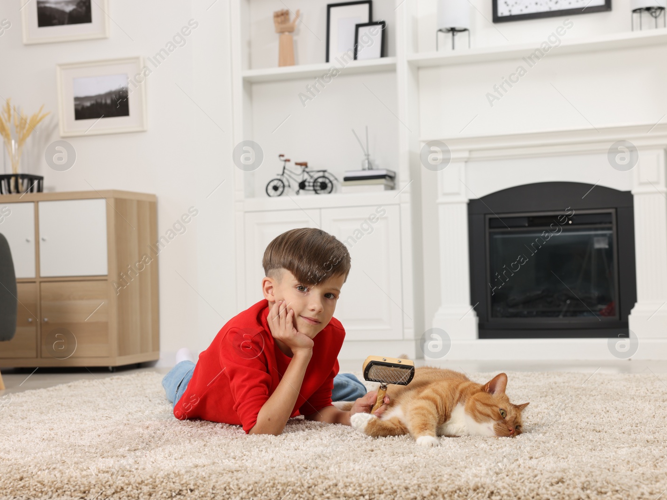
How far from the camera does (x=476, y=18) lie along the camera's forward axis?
3.77 m

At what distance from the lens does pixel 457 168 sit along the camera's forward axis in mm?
3594

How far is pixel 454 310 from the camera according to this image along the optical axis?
357 centimetres

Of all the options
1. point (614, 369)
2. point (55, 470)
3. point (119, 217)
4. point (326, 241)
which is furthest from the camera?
point (119, 217)

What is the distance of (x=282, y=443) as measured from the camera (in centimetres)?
130

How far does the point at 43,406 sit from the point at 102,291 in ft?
4.65

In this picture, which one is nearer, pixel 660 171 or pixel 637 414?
pixel 637 414

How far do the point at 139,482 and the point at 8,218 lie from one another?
2.79 m

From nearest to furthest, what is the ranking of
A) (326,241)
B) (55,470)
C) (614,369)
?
(55,470) → (326,241) → (614,369)

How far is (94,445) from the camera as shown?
137cm

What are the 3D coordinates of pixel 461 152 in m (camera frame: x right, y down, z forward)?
(0.67, -0.51, 3.57)

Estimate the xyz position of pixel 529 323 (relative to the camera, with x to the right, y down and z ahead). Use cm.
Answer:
(101, 38, 352)

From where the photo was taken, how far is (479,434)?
1324 millimetres

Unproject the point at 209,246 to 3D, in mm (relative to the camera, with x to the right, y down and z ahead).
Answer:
(-673, -18, 3749)

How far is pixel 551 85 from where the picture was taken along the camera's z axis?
3.66 meters

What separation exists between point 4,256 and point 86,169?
1372mm

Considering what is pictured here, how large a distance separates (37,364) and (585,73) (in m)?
3.18

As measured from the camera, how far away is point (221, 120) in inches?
150

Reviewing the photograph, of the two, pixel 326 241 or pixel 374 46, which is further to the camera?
pixel 374 46

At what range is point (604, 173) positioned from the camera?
135 inches

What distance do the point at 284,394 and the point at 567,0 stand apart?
307 cm

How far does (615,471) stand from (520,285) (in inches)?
102

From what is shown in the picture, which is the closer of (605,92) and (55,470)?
(55,470)
